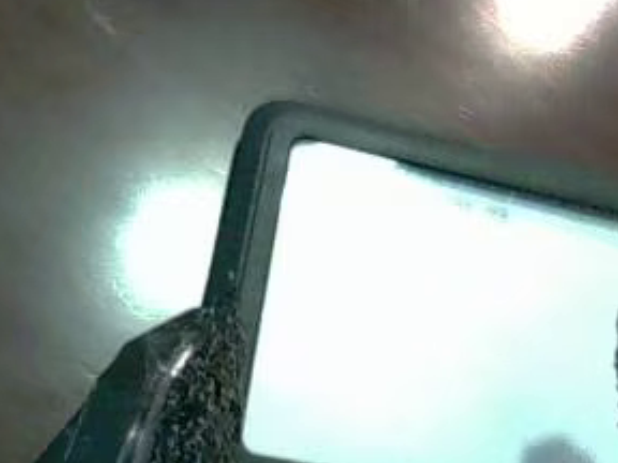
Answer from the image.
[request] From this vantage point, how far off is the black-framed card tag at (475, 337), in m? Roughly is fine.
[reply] about 0.12m
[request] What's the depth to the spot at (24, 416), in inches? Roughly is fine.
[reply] about 4in
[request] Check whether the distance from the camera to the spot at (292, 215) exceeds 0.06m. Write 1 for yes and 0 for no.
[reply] 1
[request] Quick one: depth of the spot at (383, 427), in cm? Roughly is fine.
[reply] about 11cm
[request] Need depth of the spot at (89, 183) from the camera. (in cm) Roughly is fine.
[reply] about 13cm
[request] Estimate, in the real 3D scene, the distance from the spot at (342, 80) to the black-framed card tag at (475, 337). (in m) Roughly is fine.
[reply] about 0.05m
